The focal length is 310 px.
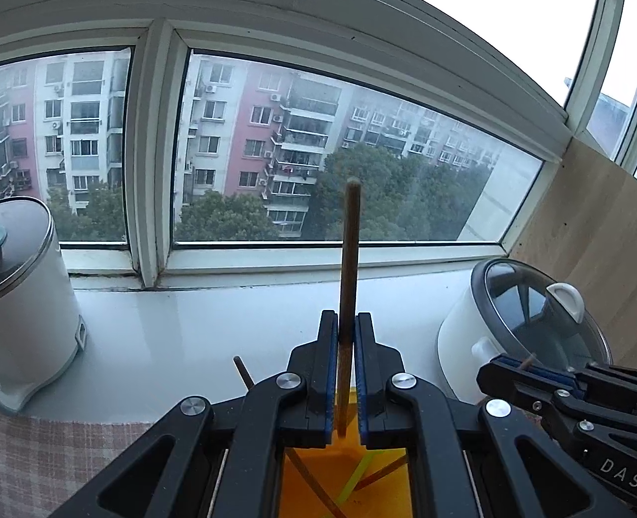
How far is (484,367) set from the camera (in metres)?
0.140

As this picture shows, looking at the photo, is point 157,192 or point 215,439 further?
point 157,192

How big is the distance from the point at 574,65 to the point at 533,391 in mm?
869

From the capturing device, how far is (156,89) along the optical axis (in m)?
0.255

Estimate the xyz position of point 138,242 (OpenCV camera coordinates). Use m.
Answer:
(-0.236, -0.018, 0.353)

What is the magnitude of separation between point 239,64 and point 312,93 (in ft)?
0.347

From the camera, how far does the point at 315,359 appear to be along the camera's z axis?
0.300 ft

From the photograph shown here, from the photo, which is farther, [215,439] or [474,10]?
[474,10]

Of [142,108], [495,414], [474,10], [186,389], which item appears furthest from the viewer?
[474,10]

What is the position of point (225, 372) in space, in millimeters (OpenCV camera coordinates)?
(-110, 133, 331)

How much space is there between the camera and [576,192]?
537 millimetres

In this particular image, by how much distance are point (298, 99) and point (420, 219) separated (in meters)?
0.363

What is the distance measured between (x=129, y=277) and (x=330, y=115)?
37.4 cm

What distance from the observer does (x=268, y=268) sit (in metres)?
0.479

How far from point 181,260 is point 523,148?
0.719 metres

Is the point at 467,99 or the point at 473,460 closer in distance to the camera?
the point at 473,460

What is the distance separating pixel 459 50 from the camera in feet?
1.013

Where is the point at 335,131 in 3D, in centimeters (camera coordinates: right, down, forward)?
(2.3, -18.5, 41.8)

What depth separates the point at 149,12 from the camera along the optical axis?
7.27 inches

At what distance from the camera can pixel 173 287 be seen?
1.341ft

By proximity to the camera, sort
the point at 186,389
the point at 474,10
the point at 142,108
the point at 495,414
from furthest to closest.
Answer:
1. the point at 474,10
2. the point at 186,389
3. the point at 142,108
4. the point at 495,414

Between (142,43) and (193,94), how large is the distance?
0.338 feet

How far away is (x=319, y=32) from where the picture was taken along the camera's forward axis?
25.7 cm
